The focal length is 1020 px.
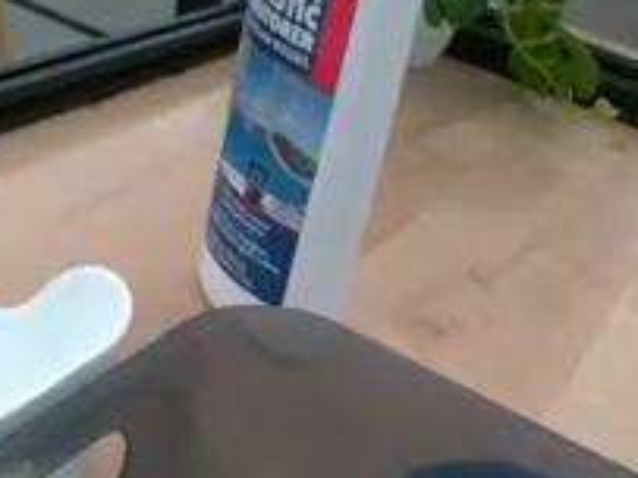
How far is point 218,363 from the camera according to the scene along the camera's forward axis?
0.203 m

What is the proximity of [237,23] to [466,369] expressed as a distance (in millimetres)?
296

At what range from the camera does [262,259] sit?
1.080 ft

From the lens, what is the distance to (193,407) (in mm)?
203

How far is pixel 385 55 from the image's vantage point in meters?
0.294

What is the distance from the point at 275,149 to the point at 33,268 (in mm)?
101

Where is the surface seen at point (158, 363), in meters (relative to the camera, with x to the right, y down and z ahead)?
(-0.031, 0.024, 0.193)

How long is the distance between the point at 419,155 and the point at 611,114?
0.178 meters

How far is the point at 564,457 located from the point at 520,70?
1.572 ft

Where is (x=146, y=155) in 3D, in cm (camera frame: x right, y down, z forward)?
(-7.5, -3.5, 45.3)

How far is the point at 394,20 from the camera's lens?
28.8cm

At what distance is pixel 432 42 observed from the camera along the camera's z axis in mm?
608

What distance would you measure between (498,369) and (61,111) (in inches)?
9.25

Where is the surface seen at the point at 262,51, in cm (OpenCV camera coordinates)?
(-1.7, -5.5, 31.2)

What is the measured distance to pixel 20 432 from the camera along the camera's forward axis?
169 millimetres

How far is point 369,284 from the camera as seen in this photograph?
1.293 ft

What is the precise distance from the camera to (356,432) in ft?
0.674
